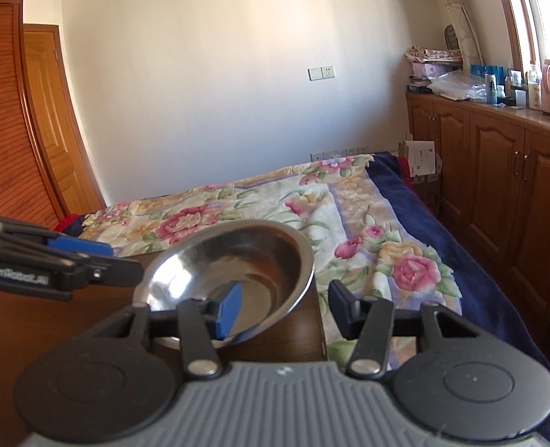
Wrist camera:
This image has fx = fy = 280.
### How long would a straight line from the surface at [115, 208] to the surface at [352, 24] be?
The surface at [352, 24] lies at a distance from the surface at [115, 208] of about 1.87 m.

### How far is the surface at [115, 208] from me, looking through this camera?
The surface at [115, 208] is at a depth of 1.28 m.

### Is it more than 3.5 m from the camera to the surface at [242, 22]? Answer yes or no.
No.

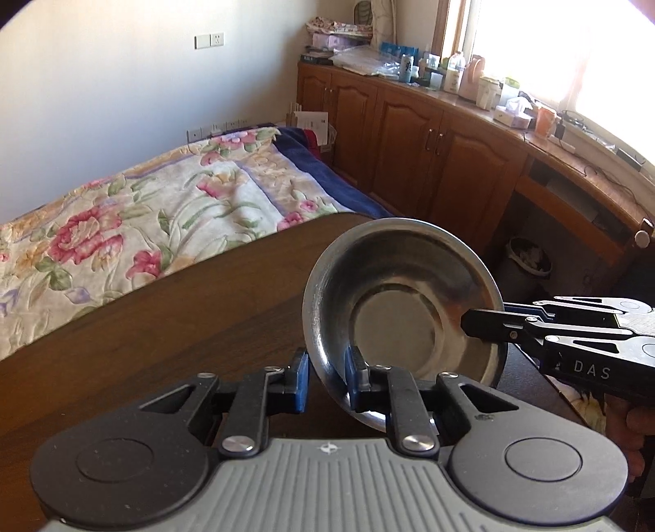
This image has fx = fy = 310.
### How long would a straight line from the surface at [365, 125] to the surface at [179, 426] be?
The surface at [179, 426] lies at a distance from the surface at [365, 125] of about 1.62 m.

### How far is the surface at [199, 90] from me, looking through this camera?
The surface at [199, 90] is at a depth of 1.42 m.

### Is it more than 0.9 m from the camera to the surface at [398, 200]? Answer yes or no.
Yes.

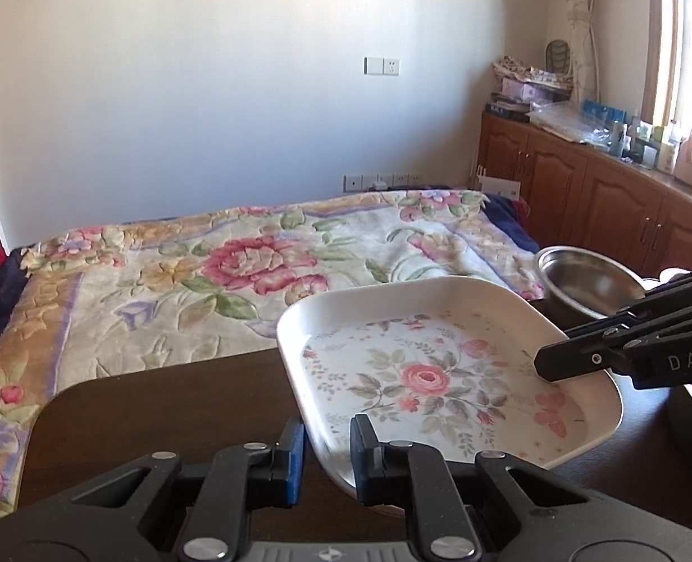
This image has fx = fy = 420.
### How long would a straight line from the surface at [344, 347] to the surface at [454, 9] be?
The surface at [454, 9] lies at a distance from the surface at [344, 347] of about 2.17 m.

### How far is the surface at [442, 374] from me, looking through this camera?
The surface at [442, 374] is at a depth of 0.20 m.

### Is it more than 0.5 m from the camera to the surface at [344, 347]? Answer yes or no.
No.

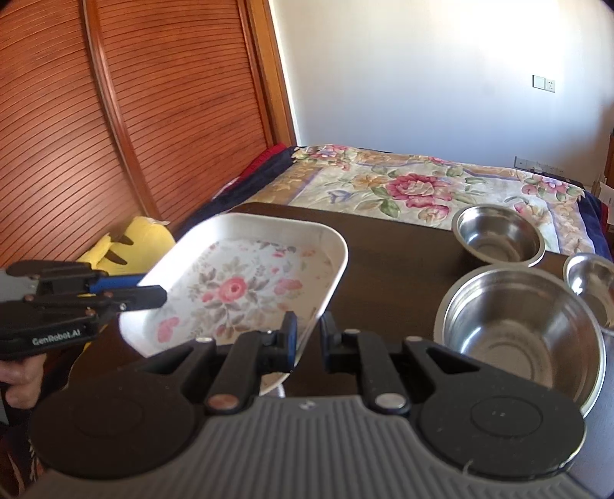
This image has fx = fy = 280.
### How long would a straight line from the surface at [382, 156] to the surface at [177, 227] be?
The surface at [177, 227] lies at a distance from the surface at [382, 156] of about 0.99 m.

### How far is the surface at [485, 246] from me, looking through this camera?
The surface at [485, 246] is at a depth of 0.33 m.

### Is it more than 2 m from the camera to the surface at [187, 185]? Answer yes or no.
No.

